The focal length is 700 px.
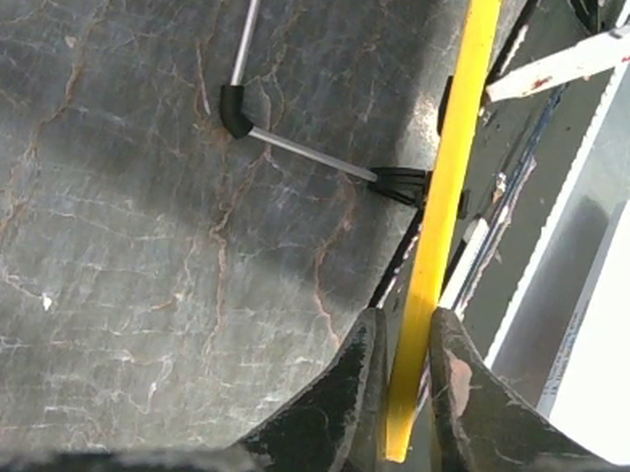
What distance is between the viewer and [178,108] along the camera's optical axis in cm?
32.7

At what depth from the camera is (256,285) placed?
36.5cm

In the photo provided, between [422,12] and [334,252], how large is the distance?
154 millimetres

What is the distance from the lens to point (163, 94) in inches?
12.67

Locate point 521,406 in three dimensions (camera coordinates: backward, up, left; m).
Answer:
(-0.090, -0.023, -0.027)

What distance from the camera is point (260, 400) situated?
0.38 m

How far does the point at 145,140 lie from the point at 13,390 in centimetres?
11.6

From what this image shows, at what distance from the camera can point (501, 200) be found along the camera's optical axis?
47.9cm

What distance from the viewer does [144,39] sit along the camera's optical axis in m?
0.31

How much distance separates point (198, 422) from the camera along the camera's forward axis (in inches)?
13.94

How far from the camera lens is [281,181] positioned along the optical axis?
365 mm

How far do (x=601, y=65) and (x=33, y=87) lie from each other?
0.21m

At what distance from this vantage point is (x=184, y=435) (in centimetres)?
35.0

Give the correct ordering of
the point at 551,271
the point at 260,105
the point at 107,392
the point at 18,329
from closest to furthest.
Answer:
the point at 18,329 → the point at 107,392 → the point at 260,105 → the point at 551,271

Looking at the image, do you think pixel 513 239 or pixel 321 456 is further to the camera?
pixel 513 239

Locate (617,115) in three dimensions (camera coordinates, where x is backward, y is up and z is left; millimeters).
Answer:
(-564, 103, -258)

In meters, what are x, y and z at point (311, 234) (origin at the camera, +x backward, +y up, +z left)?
(-0.382, 0.001, 0.001)

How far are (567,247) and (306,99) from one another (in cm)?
27.9

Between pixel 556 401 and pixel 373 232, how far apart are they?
0.20 meters

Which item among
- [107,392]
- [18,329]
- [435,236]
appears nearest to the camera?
[435,236]

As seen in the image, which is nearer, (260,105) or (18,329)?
(18,329)

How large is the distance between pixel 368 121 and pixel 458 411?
320 millimetres

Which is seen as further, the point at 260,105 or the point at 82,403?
the point at 260,105
